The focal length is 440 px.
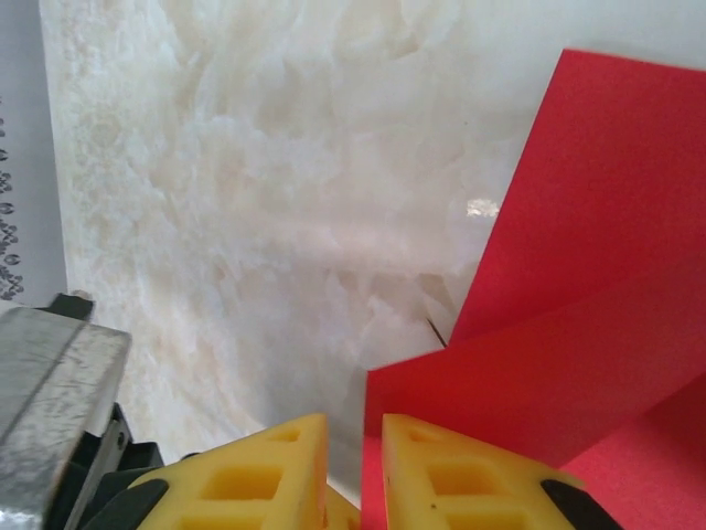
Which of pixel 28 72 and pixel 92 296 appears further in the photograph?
pixel 28 72

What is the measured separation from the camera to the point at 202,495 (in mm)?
61

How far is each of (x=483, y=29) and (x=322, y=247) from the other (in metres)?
0.087

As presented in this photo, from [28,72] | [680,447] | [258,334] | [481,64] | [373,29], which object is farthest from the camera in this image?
[28,72]

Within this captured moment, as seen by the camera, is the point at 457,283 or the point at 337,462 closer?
the point at 457,283

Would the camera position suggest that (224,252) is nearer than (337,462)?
No

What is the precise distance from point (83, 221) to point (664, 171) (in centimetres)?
44.3

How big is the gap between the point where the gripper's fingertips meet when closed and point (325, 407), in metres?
0.081

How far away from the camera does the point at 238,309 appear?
210mm

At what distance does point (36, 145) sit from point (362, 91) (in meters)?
0.492

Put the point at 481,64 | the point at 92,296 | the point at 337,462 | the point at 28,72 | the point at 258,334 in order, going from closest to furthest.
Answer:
the point at 481,64 < the point at 337,462 < the point at 258,334 < the point at 92,296 < the point at 28,72

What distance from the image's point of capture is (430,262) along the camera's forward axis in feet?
0.418

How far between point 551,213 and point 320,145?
0.086m

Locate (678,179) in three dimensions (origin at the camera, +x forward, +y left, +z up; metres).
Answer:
(0.081, -0.062, 0.017)

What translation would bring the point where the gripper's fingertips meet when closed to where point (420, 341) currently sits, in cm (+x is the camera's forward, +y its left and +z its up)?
(4.0, -2.0, 1.3)

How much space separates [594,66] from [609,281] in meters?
0.045

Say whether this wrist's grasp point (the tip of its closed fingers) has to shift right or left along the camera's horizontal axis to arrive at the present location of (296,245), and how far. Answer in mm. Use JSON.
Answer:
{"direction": "left", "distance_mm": 23}

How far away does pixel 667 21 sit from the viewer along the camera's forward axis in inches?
3.23

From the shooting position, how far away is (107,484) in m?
0.130

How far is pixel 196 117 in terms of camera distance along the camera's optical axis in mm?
218

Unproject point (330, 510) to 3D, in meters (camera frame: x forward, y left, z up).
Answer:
(0.133, 0.007, -0.074)

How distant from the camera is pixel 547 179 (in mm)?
99

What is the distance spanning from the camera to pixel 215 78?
0.201m

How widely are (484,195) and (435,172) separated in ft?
0.055

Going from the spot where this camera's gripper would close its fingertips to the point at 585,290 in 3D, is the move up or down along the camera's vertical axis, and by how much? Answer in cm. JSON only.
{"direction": "up", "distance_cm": 3.1}

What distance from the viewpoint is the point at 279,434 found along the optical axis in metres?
0.080

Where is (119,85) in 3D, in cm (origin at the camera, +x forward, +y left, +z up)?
(29.1, 15.8, 12.5)
